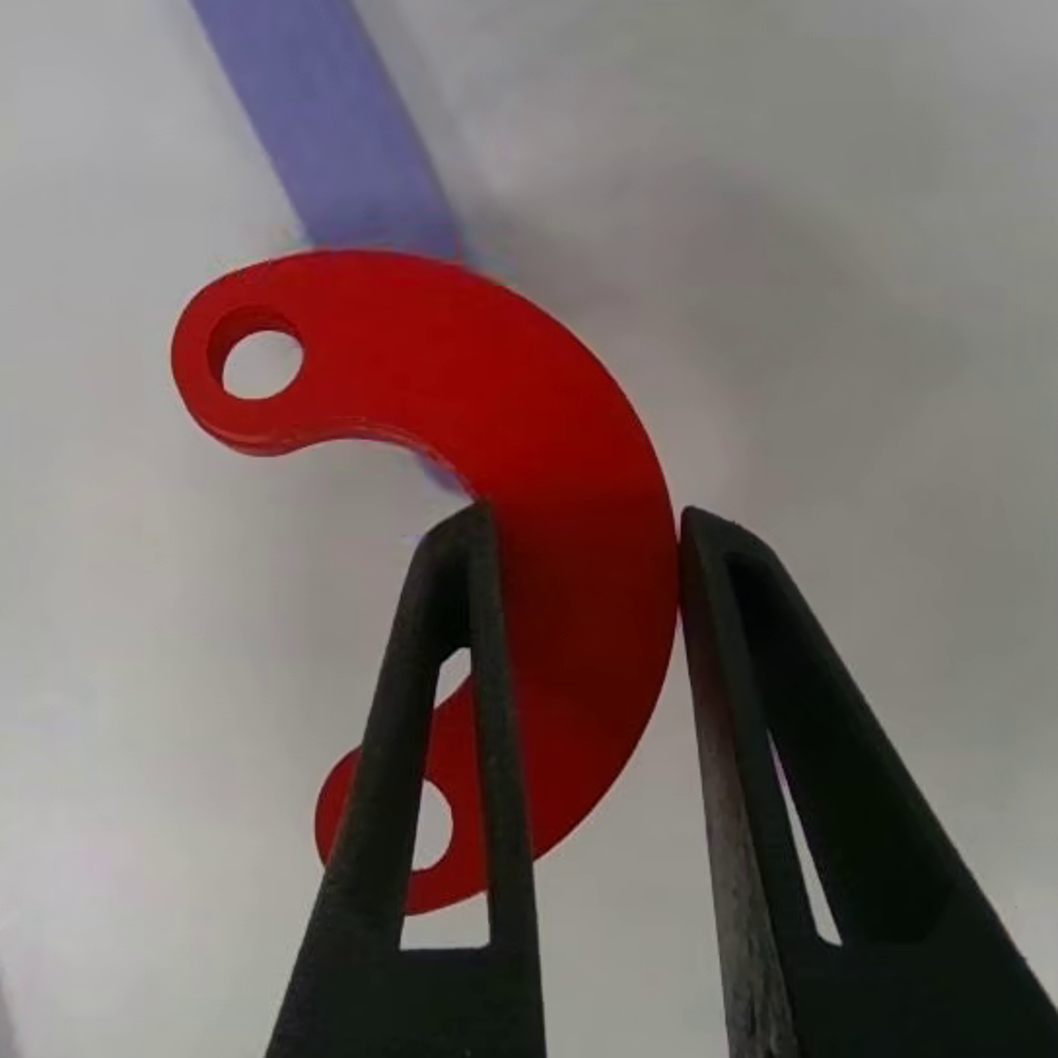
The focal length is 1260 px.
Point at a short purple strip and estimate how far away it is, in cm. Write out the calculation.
Pixel: (312, 86)
Opposite edges: (247, 120), (380, 56)
Size in pixels = sqrt((380 - 247)^2 + (120 - 56)^2) = 148 px
True size ≈ 1.9 cm
Depth = focal length * true size / size in pixels = 1260 * 1.9 / 148 = 16.2 cm
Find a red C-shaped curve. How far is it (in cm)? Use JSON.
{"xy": [518, 498], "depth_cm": 13.0}
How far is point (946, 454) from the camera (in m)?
0.160
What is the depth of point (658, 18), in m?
0.161
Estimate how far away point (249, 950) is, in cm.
17.9
